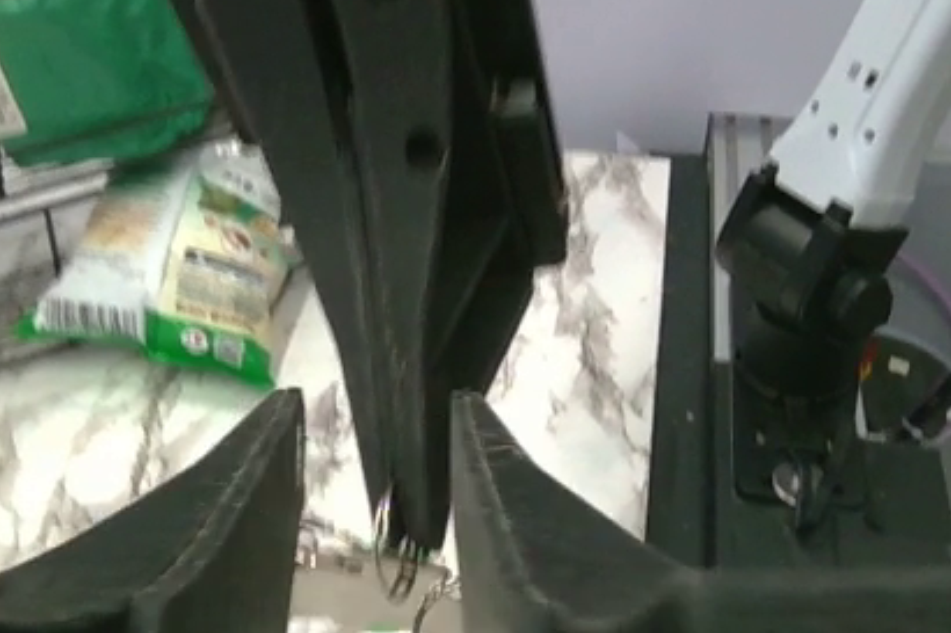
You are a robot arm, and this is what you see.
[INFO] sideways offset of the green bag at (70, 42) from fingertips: 191 millimetres left
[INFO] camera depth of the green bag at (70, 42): 519 millimetres
